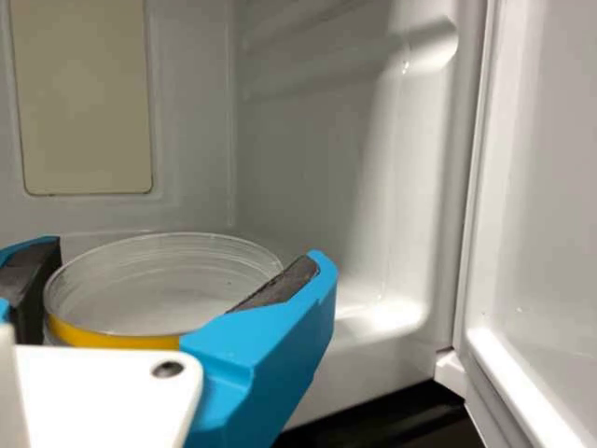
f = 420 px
What's the depth to pixel (297, 103)? Use inches.
11.9 inches
Is pixel (291, 93) less than 30 inches away from where the picture was taken? Return a boolean.
true
Work out which of pixel (26, 216) and pixel (508, 175) is closer to the camera.
pixel (508, 175)
Tell me if pixel (442, 244) is beyond 6 inches from the camera. Return a boolean.
true
